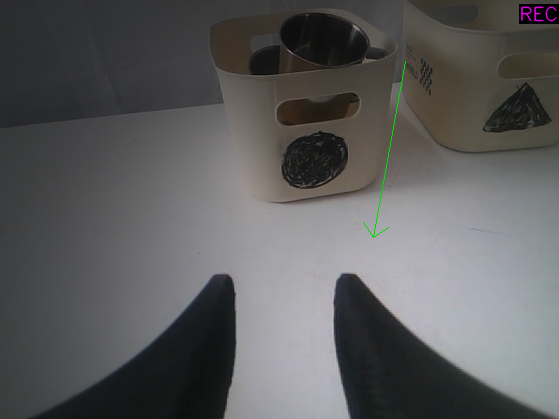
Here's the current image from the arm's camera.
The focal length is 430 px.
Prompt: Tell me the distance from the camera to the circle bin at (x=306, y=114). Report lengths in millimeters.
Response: Approximately 464 millimeters.

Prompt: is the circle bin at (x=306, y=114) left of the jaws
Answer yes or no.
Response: No.

